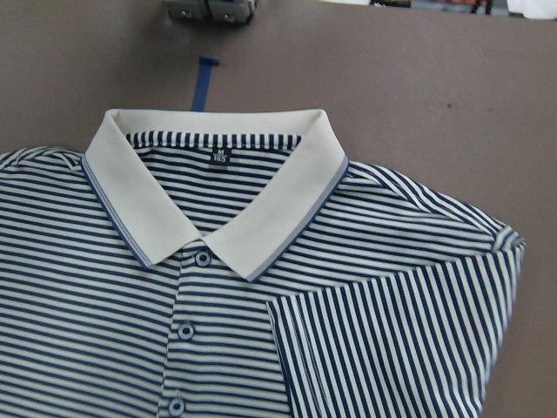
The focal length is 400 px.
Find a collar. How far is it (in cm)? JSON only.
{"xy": [148, 219], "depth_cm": 28.2}
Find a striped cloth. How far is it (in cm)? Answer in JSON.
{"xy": [378, 315], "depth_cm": 26.8}
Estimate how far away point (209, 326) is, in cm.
26.9
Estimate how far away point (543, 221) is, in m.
0.28
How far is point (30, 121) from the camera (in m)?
0.31
